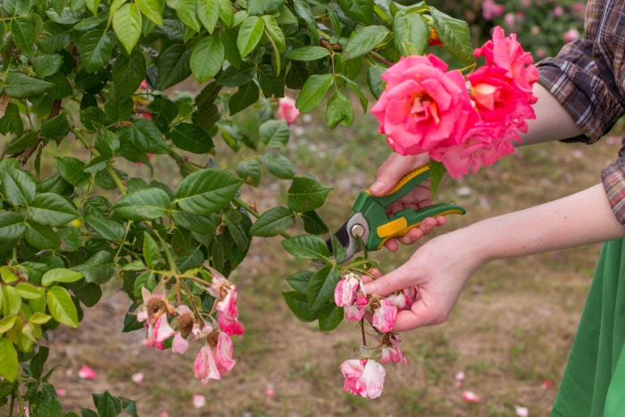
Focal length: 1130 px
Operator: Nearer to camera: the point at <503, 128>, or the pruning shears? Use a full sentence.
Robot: Of the point at <503, 128> and the pruning shears, the camera is closer to the point at <503, 128>.
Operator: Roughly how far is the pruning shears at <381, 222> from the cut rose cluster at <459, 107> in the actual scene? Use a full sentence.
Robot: The estimated distance from the cut rose cluster at <459, 107> to the pruning shears at <381, 222> is 0.36 m.
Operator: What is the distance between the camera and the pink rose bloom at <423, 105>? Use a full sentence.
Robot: The pink rose bloom at <423, 105> has a depth from the camera of 1.19 m.
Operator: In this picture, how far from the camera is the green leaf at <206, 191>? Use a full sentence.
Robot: The distance between the lens and the green leaf at <206, 191> is 1.27 m.
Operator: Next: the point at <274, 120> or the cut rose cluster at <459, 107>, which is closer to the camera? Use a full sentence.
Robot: Comparing the point at <274, 120> and the cut rose cluster at <459, 107>, the smaller distance from the camera belongs to the cut rose cluster at <459, 107>.
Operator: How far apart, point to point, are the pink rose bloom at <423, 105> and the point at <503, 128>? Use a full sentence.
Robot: Measured point to point, the pink rose bloom at <423, 105> and the point at <503, 128> are 0.10 m apart.
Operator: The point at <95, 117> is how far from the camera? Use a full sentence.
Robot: The distance from the camera to the point at <95, 117> comes out to 1.44 m.
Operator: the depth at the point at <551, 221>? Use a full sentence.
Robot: As far as I can tell, the point at <551, 221> is 1.39 m from the camera.
